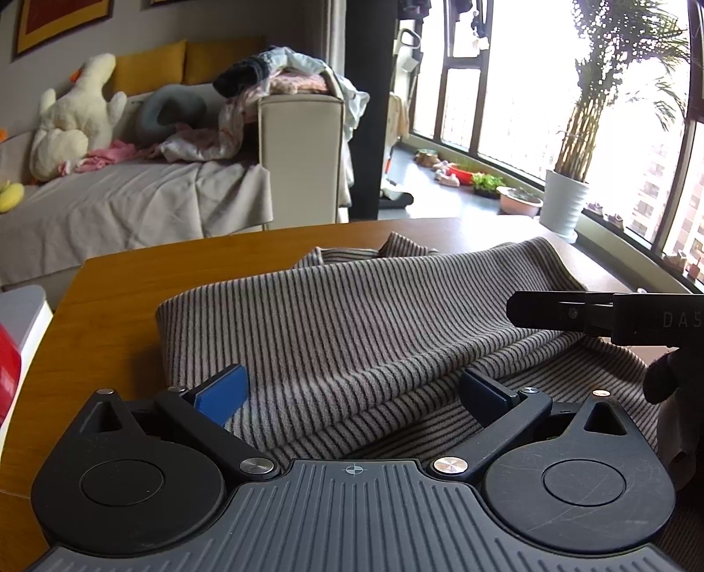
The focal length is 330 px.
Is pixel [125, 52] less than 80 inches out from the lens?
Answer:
Yep.
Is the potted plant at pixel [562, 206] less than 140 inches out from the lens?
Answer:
Yep.
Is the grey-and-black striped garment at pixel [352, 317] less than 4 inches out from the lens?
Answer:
Nope.
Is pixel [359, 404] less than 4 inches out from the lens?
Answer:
Nope.
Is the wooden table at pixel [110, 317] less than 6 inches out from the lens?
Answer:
Nope.
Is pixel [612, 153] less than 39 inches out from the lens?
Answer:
Nope.
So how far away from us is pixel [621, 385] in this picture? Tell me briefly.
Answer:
Approximately 6.2 inches.
